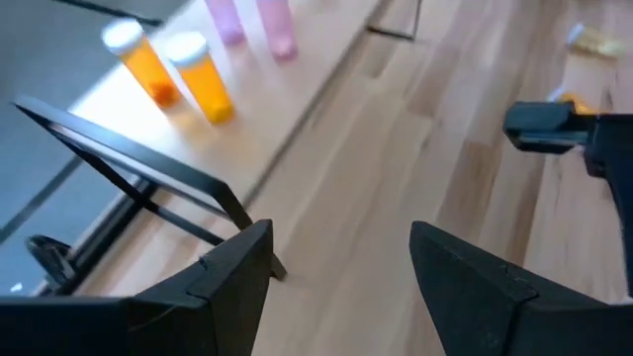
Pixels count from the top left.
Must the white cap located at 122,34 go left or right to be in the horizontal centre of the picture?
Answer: right
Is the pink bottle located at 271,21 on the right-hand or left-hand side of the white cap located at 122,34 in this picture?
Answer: right
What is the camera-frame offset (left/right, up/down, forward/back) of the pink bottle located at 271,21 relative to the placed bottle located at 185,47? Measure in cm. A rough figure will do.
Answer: 5 cm to the right, then 4 cm up, then 5 cm forward
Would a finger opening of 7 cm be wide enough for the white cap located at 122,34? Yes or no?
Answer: yes
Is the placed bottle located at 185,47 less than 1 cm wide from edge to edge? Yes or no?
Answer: no
